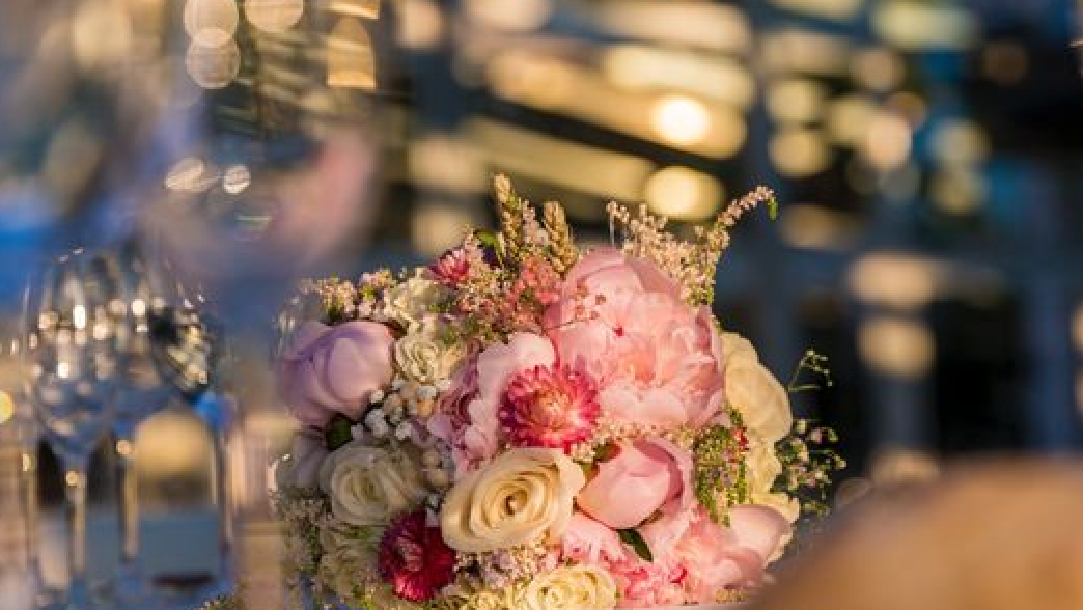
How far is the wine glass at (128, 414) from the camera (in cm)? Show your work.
Edge pixels: (137, 242), (143, 594)
True span: about 20.4 cm
Apparent span = sqrt((143 - 137)^2 + (594 - 242)^2) = 352 px
Focal length: about 3360 px
Depth = focal length * true span / apparent span = 3360 * 20.4 / 352 = 194.7 cm
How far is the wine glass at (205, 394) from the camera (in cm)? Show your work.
Edge pixels: (149, 281), (232, 578)
True span: about 17.9 cm
Apparent span = sqrt((232 - 149)^2 + (578 - 281)^2) = 308 px
Depth = focal length * true span / apparent span = 3360 * 17.9 / 308 = 195.3 cm
